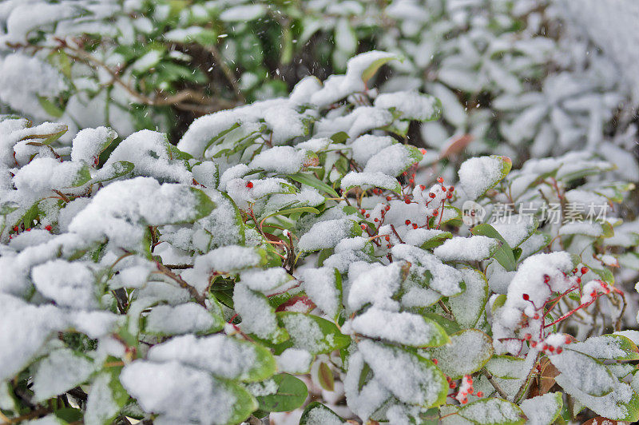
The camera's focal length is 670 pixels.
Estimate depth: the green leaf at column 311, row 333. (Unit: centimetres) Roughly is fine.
approximately 35 centimetres
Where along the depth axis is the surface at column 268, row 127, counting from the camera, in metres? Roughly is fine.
approximately 0.48 metres
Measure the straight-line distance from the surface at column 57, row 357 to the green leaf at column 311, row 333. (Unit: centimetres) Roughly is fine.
approximately 12 centimetres
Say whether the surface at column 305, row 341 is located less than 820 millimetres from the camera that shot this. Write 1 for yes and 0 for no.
1
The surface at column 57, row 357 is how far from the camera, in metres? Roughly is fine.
approximately 0.30 metres
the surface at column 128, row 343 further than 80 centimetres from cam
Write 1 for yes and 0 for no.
0
